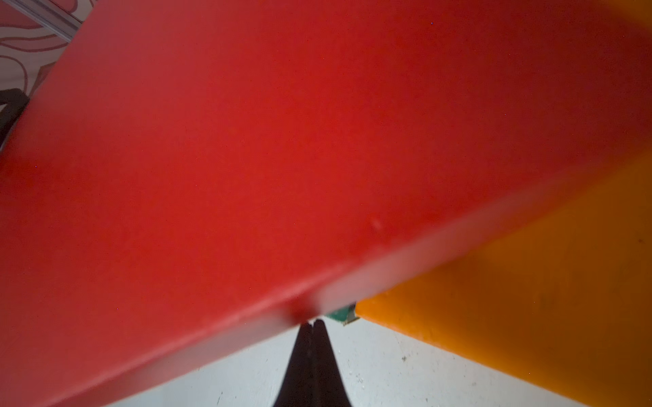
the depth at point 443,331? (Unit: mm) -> 123 mm.
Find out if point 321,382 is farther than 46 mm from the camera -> Yes.
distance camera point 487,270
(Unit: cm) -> 12.1 cm.
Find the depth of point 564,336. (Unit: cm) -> 10.3 cm.
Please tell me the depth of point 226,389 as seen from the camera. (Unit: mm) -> 307 mm.
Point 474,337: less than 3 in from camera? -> No.
